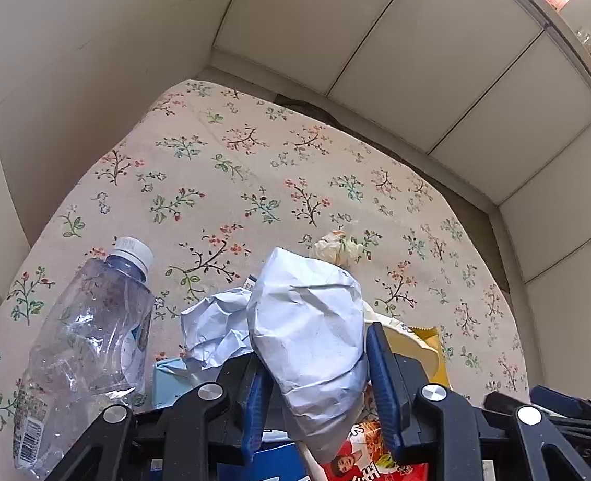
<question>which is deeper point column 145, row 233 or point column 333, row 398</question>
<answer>point column 145, row 233</answer>
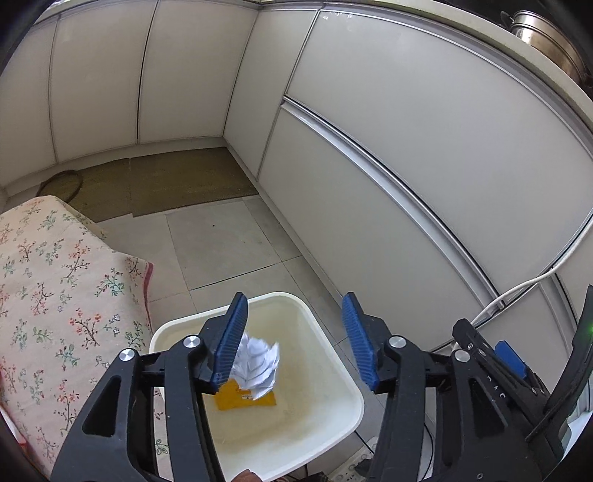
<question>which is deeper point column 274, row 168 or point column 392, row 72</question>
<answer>point column 274, row 168</answer>
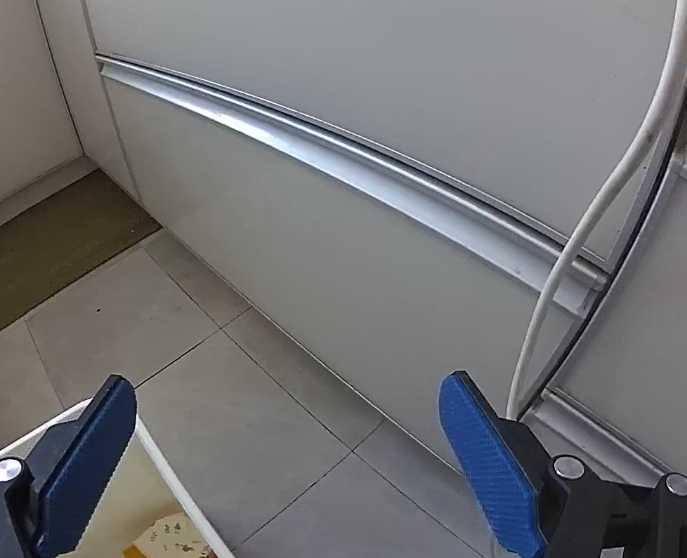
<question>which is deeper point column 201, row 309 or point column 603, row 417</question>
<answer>point column 201, row 309</answer>
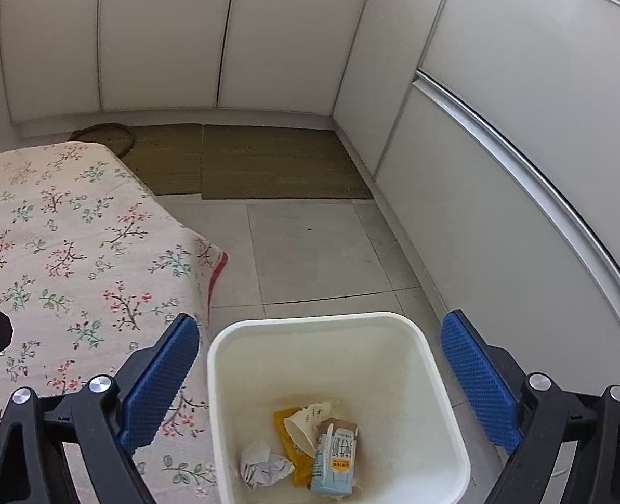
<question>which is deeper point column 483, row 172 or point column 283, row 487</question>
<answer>point column 483, row 172</answer>
